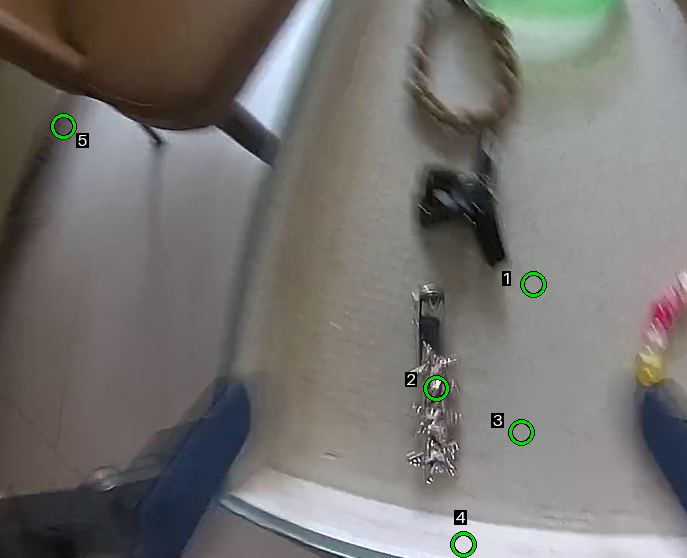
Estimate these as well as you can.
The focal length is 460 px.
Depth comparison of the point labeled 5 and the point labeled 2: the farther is the point labeled 5.
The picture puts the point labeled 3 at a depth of 13.8 centimeters.
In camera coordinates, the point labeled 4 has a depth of 12.4 centimeters.
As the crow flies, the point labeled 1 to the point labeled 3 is 5.0 centimeters.
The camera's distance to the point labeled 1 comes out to 14.1 centimeters.
